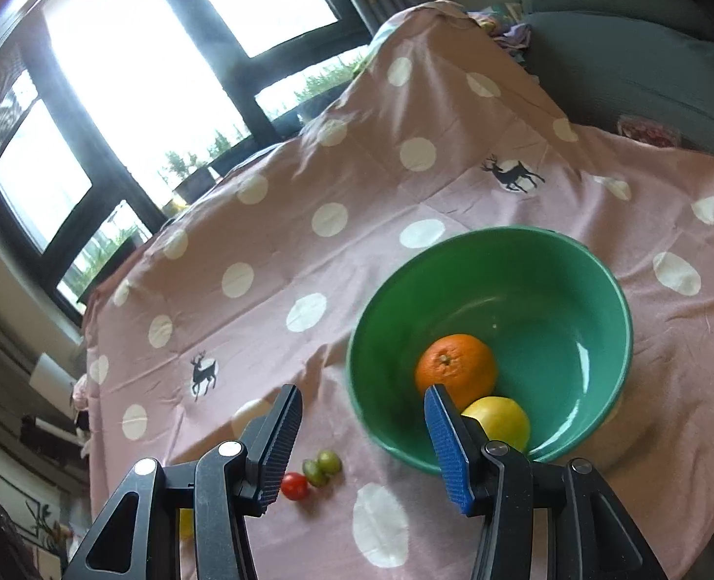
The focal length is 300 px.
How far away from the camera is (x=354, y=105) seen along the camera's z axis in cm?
52.8

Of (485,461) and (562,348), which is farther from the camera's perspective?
(562,348)

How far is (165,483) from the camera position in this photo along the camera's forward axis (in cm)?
5.8

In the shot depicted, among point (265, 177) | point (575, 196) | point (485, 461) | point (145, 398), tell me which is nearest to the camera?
point (485, 461)

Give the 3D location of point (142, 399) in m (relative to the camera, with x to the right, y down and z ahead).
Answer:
(-0.388, 0.187, 0.413)

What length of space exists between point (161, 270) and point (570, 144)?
80.1cm

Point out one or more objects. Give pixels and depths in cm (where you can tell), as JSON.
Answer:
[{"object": "tomato", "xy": [295, 486], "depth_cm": 20.9}, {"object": "green bowl", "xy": [607, 291], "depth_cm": 14.9}, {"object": "grey sofa", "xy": [661, 61]}, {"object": "lemon", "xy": [502, 418], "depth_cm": 15.1}]

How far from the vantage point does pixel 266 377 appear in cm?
33.3

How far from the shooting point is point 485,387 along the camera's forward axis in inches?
7.34

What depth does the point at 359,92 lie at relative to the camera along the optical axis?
0.523m

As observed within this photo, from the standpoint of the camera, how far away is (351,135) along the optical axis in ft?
1.701

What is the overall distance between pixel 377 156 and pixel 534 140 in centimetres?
27.8

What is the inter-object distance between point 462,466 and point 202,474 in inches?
2.72

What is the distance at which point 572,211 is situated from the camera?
0.316 m

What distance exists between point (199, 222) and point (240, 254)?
12.9 centimetres

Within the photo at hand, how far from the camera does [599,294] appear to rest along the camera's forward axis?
0.527 ft

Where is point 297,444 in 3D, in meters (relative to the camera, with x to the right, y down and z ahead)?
(-0.059, 0.150, 0.263)

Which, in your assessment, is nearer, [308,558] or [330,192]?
[308,558]
